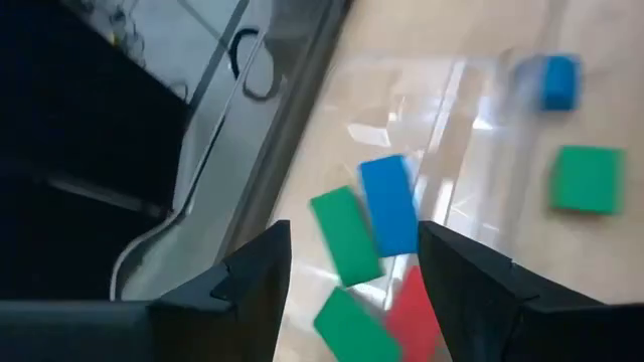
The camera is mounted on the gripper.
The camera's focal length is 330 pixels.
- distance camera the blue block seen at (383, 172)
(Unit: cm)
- Its depth is about 21.5 centimeters.
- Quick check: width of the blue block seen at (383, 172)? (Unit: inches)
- I'd estimate 1.1 inches.
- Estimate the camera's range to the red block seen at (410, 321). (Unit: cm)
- The camera is 19.4 centimeters from the red block seen at (410, 321).
